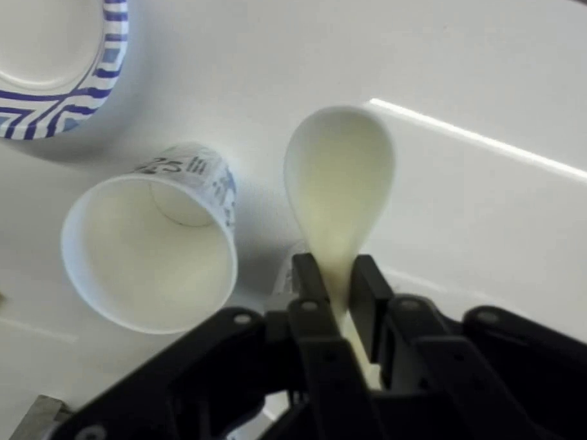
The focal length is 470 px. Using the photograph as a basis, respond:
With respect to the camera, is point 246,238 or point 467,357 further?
point 246,238

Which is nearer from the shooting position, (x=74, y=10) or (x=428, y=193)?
(x=74, y=10)

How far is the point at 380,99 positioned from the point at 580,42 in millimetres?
115

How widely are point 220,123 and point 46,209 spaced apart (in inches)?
5.88

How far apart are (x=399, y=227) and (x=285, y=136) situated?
0.105 m

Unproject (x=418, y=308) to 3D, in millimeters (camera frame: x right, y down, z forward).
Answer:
(33, 24, 129)

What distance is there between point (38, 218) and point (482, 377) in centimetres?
33.8

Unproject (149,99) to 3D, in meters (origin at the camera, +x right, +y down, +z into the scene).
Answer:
(-0.095, -0.080, 0.306)

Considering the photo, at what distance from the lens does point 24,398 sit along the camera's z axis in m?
0.419

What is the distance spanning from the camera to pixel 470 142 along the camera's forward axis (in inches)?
12.52

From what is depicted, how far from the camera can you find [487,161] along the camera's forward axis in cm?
32.3

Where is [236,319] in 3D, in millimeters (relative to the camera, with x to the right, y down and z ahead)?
(-14, 25, 117)

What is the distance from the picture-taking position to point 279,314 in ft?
0.434

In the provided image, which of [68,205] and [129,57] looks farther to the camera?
[68,205]

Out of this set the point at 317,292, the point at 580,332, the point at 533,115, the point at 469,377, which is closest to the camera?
the point at 469,377

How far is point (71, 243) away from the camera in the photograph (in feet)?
0.740

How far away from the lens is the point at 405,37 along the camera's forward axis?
11.50 inches

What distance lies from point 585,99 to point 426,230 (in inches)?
4.81

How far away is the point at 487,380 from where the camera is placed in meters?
0.094

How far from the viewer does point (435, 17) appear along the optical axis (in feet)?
0.943

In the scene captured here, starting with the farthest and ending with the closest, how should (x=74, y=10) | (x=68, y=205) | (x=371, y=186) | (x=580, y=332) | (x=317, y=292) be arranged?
(x=580, y=332) → (x=68, y=205) → (x=74, y=10) → (x=371, y=186) → (x=317, y=292)

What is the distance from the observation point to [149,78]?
11.83 inches

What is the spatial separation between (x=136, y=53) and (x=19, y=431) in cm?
32.5
